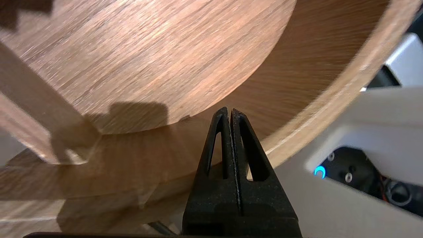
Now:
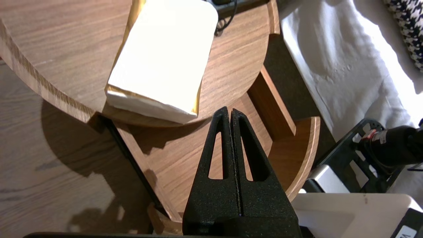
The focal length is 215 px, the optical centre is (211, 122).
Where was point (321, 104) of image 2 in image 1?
out of view
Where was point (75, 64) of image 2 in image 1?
out of view
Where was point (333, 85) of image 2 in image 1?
out of view
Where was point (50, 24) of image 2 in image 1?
out of view
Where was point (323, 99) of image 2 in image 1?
out of view
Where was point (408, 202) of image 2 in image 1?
out of view
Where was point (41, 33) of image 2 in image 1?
out of view
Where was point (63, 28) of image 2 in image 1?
out of view
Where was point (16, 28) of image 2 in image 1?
out of view
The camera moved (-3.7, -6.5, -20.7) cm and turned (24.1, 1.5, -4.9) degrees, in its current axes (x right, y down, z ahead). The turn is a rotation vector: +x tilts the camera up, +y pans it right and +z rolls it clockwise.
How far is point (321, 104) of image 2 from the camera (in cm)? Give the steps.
Same point in image 1: out of view, so can't triangulate
Depth by eye ≈ 69.9 cm
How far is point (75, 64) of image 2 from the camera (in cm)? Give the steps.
Same point in image 1: out of view, so can't triangulate
Depth by eye ≈ 25.3 cm
